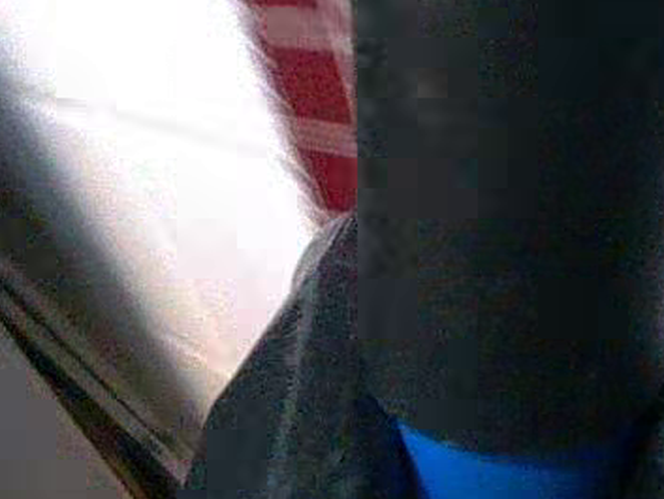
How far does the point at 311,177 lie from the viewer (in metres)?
0.298

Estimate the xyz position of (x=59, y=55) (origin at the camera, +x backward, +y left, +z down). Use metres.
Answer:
(-0.451, 0.156, -0.113)

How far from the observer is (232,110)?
1.149ft

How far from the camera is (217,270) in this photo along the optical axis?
502 mm

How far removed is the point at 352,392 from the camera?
62 mm

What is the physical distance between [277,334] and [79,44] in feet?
1.295

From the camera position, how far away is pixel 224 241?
1.512ft

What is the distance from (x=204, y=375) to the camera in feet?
2.284

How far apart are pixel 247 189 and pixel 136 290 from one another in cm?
29.8

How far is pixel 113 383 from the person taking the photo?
87.2 centimetres

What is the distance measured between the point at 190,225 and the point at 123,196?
0.258 feet

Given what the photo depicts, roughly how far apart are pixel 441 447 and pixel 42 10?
428 millimetres

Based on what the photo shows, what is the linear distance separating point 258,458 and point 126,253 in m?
0.575

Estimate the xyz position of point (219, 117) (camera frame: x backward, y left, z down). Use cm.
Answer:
(-36.3, 5.3, -6.2)

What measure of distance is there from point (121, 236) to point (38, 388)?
12.1 cm

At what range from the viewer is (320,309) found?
0.068 m

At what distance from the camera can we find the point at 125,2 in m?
0.355

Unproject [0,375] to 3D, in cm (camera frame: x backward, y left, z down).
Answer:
(-55.8, 22.3, 8.4)
